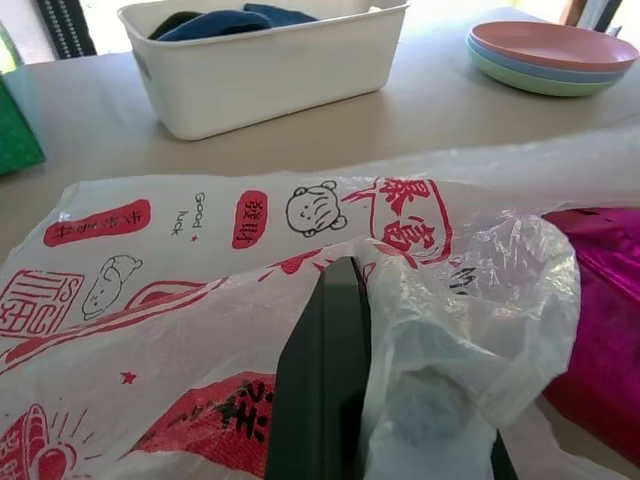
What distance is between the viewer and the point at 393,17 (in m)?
0.366

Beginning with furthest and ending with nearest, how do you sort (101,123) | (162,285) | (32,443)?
1. (101,123)
2. (162,285)
3. (32,443)

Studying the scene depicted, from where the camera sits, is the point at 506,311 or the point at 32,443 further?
the point at 32,443

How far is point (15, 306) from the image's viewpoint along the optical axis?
16.7 cm

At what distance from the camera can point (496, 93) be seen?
1.435ft

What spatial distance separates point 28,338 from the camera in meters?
0.155

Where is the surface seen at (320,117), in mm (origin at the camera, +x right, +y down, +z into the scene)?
(2, -121, 384)

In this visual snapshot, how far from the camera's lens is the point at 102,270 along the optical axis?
178mm

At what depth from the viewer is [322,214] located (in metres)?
0.171

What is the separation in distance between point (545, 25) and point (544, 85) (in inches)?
7.18

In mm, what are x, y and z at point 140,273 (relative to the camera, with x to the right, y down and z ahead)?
(-79, 14, 173)

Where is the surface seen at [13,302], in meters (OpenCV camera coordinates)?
(-0.133, 0.027, 0.168)

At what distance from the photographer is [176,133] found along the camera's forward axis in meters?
0.341

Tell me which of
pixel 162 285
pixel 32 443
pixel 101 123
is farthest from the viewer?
pixel 101 123

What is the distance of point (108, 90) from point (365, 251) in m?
0.421

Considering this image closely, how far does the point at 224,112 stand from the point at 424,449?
1.072 feet

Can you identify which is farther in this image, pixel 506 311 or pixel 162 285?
pixel 162 285

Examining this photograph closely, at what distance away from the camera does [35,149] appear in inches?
10.73

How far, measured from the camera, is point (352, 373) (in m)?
0.063

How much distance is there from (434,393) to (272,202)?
13.3 cm

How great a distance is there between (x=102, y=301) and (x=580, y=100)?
508 mm

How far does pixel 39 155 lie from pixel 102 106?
0.417 ft
